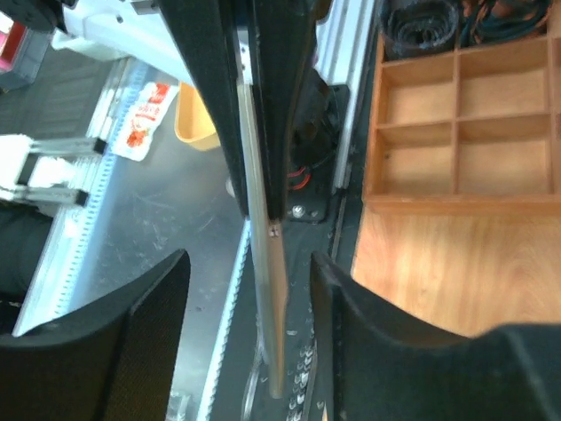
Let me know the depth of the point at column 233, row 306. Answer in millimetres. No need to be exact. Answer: 500 millimetres
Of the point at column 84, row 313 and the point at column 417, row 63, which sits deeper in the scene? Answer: the point at column 417, row 63
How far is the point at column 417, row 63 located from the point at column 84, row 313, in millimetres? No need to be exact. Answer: 457 millimetres
